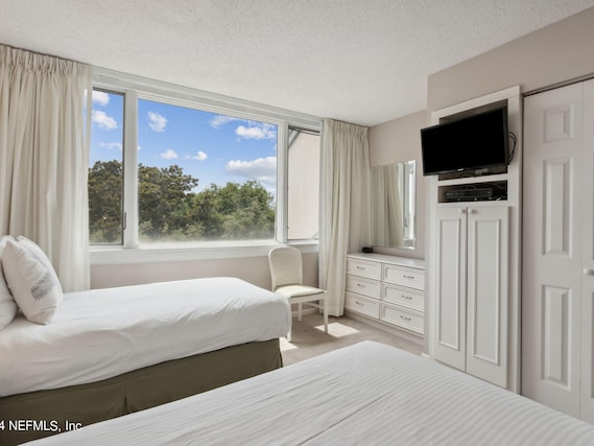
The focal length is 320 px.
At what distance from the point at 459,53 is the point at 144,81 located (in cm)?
280

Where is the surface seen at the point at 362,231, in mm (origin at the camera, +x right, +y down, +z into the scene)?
(944, 120, 4536)

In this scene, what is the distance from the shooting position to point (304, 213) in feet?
14.5

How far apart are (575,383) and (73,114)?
4152 mm

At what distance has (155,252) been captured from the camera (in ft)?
10.4

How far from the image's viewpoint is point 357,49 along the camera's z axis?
2452 millimetres

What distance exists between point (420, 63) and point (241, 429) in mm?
2855

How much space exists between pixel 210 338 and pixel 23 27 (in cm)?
249

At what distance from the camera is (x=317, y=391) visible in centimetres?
114

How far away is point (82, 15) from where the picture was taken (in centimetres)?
208

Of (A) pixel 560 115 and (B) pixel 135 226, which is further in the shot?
(B) pixel 135 226

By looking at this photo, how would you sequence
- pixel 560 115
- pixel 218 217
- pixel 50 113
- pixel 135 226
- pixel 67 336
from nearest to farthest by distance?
pixel 67 336
pixel 560 115
pixel 50 113
pixel 135 226
pixel 218 217

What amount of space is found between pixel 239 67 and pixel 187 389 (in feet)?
8.29

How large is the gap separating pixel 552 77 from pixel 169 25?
2.60 m

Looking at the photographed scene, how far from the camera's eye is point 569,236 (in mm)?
2037

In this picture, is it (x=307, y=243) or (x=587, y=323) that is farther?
(x=307, y=243)

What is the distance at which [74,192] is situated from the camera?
8.82 ft

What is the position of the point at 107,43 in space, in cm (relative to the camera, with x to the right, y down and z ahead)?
(-143, -136, 242)

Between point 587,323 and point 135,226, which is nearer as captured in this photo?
point 587,323

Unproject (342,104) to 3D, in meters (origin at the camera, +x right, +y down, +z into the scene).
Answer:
(0.54, -1.37, 3.69)

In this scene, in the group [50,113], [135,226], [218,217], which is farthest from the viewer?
[218,217]

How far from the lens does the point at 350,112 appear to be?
3.94 metres

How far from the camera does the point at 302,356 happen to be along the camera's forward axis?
2.95 meters
